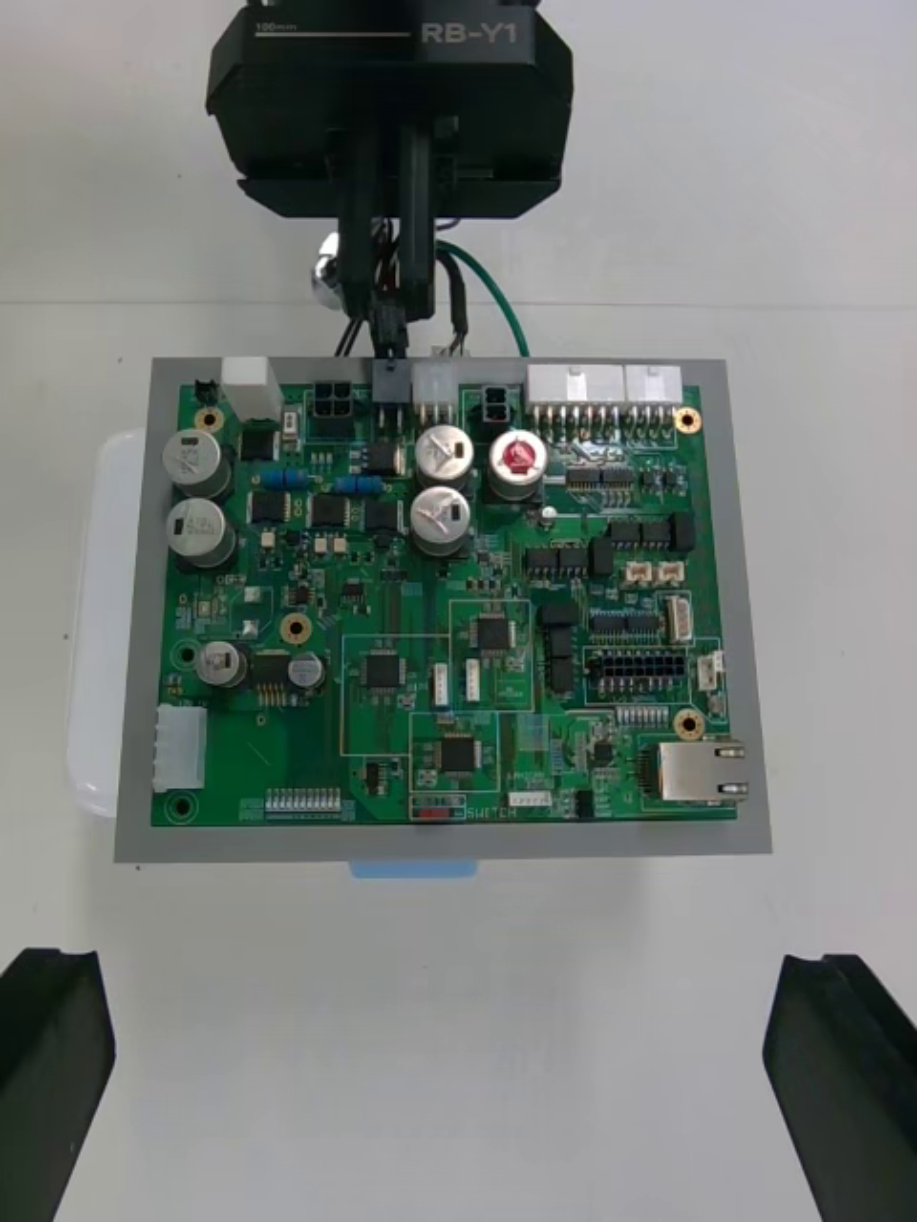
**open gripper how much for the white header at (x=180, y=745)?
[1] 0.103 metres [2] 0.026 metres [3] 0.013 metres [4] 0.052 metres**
3

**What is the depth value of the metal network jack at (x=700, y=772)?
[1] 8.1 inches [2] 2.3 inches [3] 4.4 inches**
1

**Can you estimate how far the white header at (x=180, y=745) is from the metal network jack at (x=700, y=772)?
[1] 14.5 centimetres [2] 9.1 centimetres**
1

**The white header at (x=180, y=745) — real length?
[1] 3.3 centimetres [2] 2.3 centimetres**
2

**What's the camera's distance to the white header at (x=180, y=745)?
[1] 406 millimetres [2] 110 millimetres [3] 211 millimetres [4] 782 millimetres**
3

